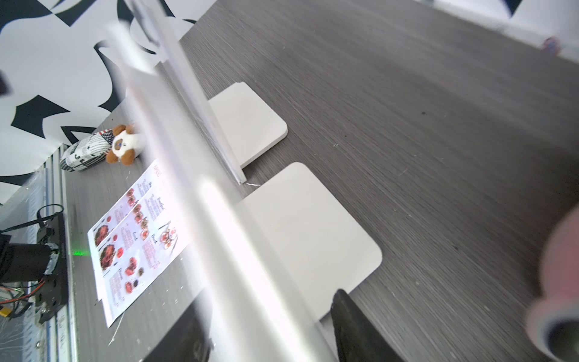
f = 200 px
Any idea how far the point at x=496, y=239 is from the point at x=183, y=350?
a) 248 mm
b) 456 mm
a)
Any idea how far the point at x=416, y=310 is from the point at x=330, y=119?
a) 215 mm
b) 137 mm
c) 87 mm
a)
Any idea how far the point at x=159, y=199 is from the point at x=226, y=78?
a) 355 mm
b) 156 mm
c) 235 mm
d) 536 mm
c)
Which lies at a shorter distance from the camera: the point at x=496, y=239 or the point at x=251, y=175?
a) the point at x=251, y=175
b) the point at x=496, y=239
b)
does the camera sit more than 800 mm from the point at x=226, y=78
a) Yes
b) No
b)
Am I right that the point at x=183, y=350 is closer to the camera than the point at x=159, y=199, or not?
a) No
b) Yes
b)
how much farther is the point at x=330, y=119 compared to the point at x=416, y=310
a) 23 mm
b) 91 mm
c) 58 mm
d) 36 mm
b)
